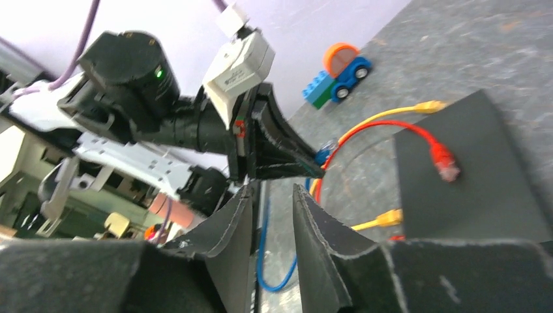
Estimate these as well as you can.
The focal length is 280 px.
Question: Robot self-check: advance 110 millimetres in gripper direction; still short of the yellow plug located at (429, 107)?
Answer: yes

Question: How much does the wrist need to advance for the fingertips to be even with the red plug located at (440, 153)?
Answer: 84 millimetres

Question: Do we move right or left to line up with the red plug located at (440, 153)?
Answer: right

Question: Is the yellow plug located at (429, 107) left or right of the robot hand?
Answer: right

